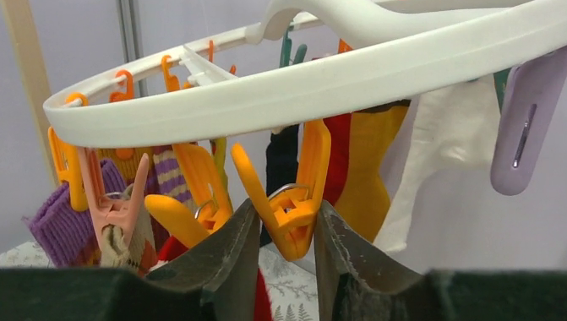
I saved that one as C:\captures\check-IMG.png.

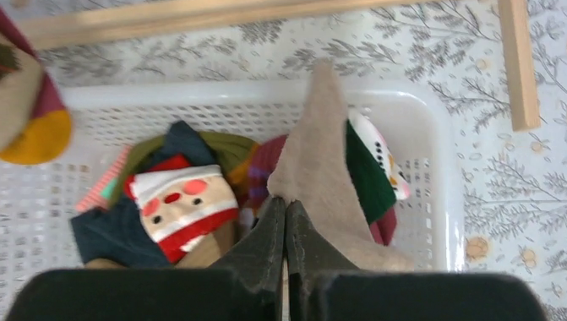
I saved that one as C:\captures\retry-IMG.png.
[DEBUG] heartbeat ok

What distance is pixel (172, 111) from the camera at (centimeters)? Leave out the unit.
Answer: 27.8
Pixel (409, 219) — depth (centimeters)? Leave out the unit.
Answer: 26.8
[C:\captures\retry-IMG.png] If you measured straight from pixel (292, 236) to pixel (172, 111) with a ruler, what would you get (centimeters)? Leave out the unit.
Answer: 20.4
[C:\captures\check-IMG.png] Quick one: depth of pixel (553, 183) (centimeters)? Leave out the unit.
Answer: 38.8
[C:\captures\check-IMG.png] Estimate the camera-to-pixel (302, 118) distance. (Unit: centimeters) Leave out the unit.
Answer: 10.9
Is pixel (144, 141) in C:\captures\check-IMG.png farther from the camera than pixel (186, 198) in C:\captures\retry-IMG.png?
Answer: no
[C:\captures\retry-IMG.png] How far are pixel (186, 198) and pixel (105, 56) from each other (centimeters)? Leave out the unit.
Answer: 19.1
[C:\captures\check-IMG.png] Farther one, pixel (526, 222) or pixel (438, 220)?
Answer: pixel (438, 220)
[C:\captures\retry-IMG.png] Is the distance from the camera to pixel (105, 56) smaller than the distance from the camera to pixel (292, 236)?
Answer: no
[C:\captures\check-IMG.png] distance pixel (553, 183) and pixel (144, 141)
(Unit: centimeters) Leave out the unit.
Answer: 43.2
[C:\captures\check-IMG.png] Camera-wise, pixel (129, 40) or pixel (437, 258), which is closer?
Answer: pixel (437, 258)
